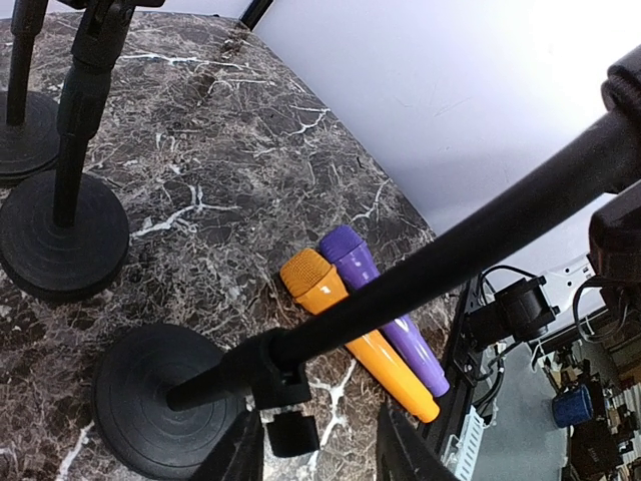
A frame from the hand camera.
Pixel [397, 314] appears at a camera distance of 8.2cm.
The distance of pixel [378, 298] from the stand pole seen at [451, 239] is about 2.3cm.
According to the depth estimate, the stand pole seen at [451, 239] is 7.0cm from the camera.
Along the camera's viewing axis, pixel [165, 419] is 18.6cm out.
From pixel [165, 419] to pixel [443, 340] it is 38.8cm.
